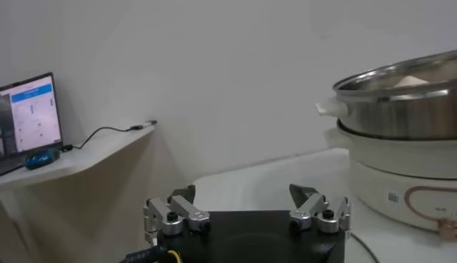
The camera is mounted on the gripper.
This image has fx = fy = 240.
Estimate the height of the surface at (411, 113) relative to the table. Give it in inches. approximately 7.2 inches
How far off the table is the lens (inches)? approximately 11.3 inches
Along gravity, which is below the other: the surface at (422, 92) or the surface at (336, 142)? the surface at (336, 142)
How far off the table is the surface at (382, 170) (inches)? approximately 3.4 inches
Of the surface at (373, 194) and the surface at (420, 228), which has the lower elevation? the surface at (420, 228)
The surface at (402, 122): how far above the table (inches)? approximately 6.7 inches
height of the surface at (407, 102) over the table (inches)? approximately 7.8 inches
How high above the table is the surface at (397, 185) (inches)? approximately 2.9 inches
